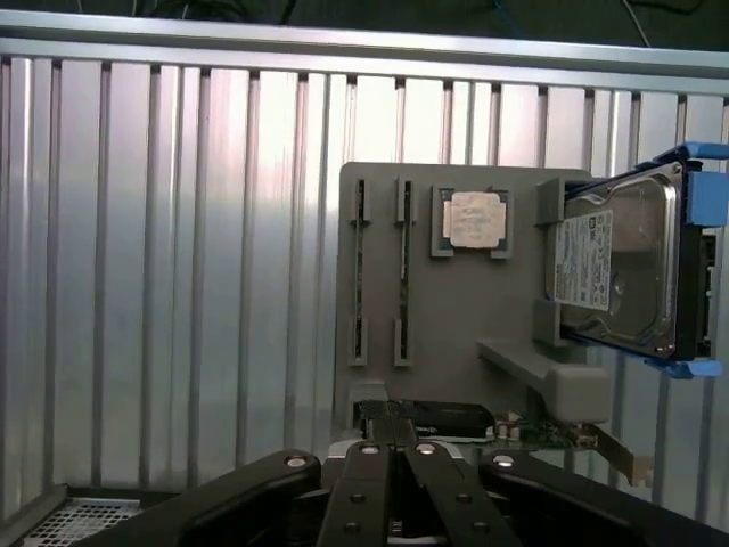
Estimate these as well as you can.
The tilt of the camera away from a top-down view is 2 degrees.
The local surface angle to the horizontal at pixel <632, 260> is 88 degrees.
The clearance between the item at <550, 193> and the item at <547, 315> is 0.057 m.
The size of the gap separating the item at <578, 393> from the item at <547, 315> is 0.012 m.
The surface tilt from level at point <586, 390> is 2 degrees.
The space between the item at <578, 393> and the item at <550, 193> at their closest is 0.090 m.
